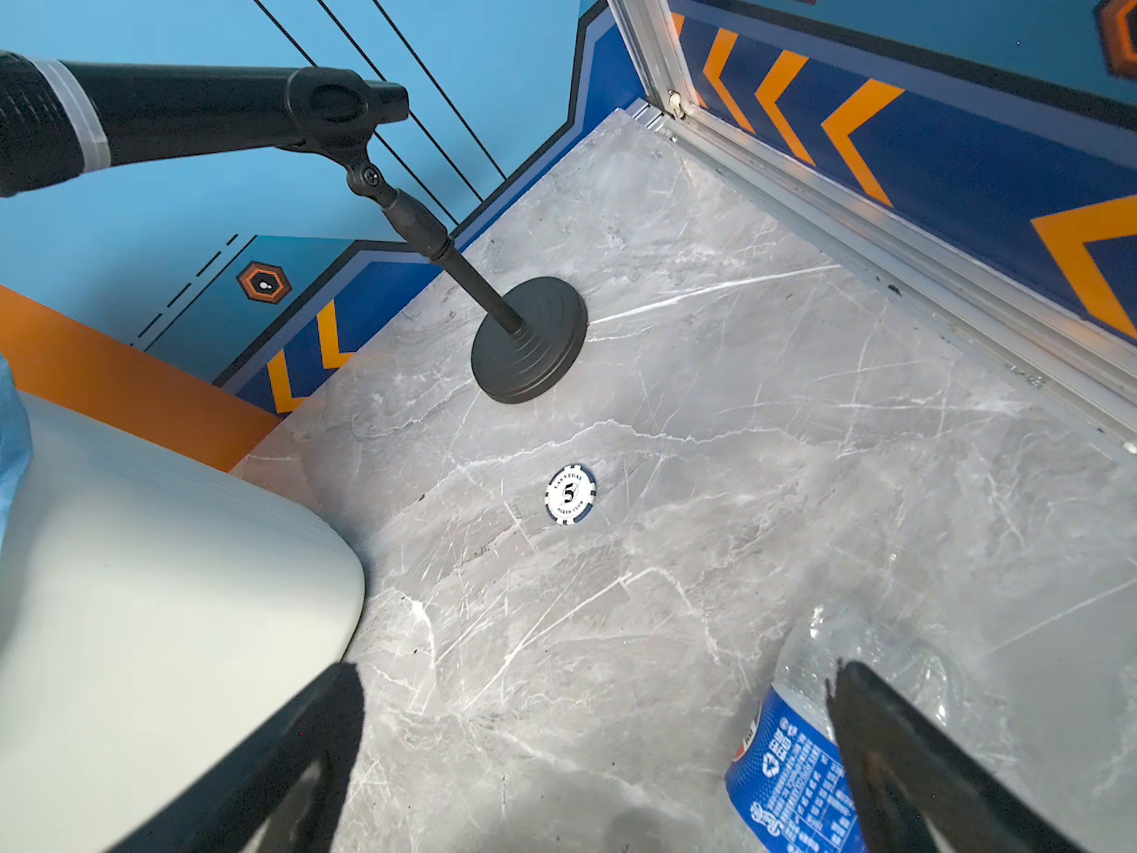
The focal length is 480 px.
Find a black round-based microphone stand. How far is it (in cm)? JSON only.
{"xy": [526, 340], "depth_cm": 39.5}
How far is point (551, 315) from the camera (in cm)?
39.5
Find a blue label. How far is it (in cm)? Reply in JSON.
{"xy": [793, 754], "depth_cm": 17.3}
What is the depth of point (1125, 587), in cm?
18.9
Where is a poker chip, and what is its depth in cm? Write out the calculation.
Location: (569, 492)
Opposite edges: (550, 515), (592, 473)
Size in the image = sqrt((592 - 550)^2 + (515 - 473)^2) = 59 px
Real size ≈ 4.0 cm
Depth = focal length * real size / size in the image = 480 * 4.0 / 59 = 32.5 cm
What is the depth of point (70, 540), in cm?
23.5
